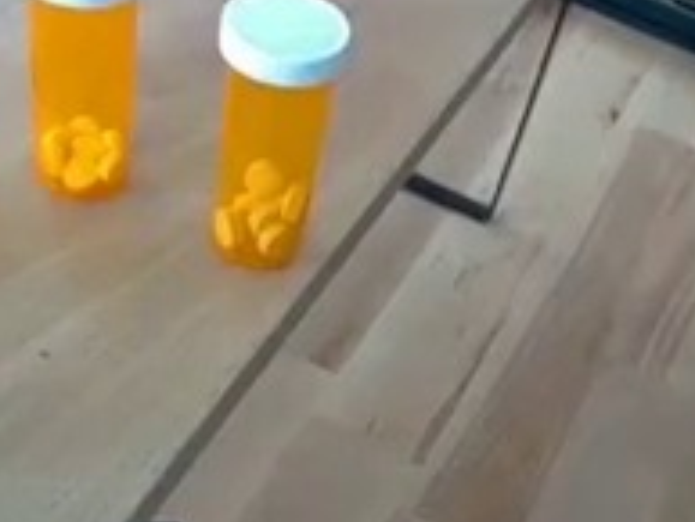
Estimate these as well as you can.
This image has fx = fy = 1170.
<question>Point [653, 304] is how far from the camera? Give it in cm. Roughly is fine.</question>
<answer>The camera is 52 cm from point [653, 304].</answer>
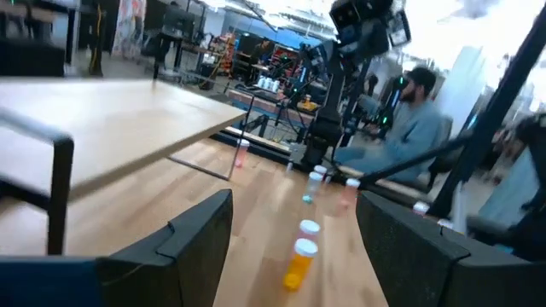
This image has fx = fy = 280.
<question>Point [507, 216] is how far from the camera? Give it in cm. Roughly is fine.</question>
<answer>The camera is 252 cm from point [507, 216].</answer>
